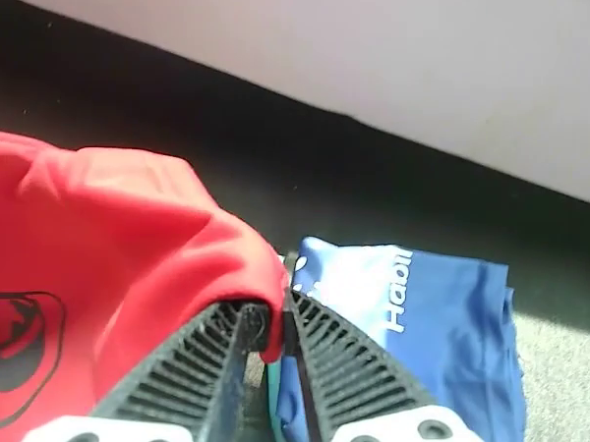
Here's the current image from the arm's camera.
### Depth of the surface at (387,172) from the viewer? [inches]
17.2 inches

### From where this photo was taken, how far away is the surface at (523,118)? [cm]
41.5 centimeters

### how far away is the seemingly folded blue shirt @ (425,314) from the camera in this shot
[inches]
12.4 inches

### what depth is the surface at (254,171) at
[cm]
39.8 centimeters

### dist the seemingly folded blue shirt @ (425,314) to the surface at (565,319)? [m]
0.193 meters

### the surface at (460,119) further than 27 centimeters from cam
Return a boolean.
true

